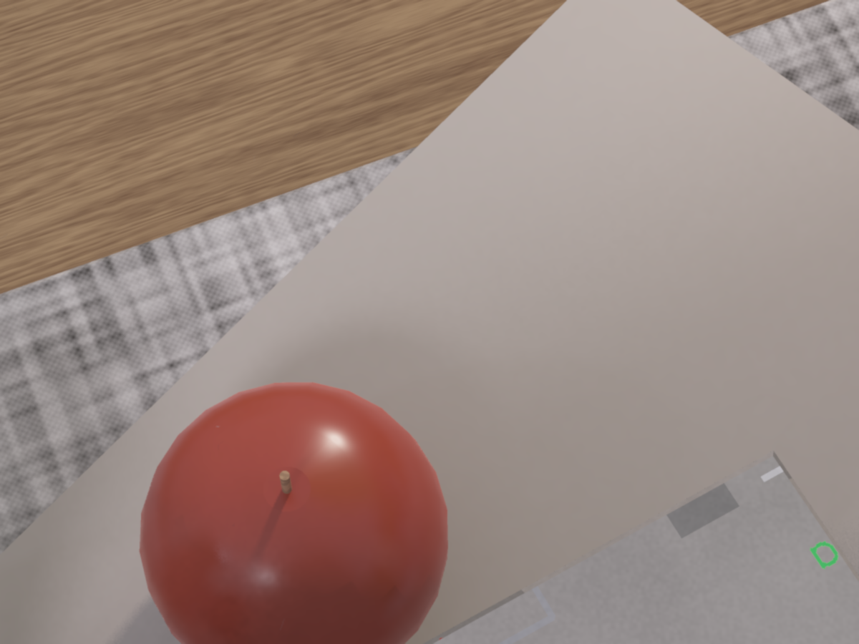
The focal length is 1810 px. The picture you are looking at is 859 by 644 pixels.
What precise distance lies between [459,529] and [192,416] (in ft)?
0.29

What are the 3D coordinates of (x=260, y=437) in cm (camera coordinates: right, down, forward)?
(-4.4, 3.0, 46.8)

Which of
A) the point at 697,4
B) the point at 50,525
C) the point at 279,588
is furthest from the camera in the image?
the point at 697,4

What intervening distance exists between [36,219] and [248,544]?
96.8 cm

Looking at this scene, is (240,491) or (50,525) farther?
(50,525)

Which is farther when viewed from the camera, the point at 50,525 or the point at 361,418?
the point at 50,525

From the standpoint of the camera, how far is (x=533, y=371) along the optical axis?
0.56 m

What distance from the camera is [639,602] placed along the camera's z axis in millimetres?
237

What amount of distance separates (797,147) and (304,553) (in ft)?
0.77

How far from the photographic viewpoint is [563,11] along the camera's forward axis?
0.61 m

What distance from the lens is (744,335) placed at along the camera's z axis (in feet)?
1.85

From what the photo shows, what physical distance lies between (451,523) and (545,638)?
30.4 cm

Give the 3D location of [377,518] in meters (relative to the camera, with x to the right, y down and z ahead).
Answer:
(-0.013, 0.050, 0.463)

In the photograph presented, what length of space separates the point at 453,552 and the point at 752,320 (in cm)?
12.1

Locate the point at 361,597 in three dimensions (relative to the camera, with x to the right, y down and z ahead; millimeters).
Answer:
(-17, 70, 461)

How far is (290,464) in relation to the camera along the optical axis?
0.46m

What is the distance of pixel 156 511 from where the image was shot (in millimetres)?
474

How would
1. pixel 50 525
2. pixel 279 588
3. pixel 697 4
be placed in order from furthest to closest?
1. pixel 697 4
2. pixel 50 525
3. pixel 279 588

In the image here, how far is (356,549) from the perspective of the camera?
459 millimetres

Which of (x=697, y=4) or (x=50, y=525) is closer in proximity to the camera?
(x=50, y=525)

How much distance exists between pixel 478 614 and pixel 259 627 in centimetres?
23.1

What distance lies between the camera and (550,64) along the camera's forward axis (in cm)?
60.5

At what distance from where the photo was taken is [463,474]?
0.54 metres
